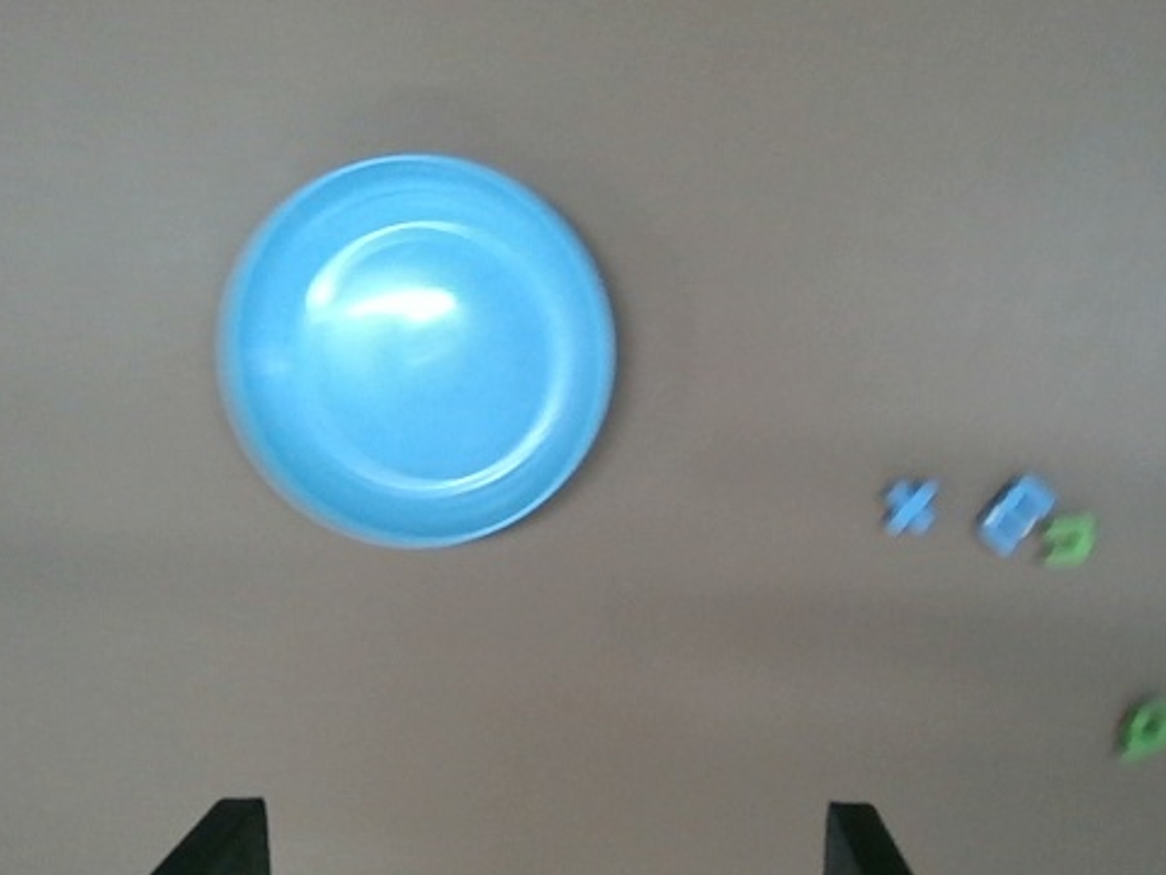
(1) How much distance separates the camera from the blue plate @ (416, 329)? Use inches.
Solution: I'd estimate 19.7 in.
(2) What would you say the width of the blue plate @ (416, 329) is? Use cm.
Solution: Something like 20.3 cm.
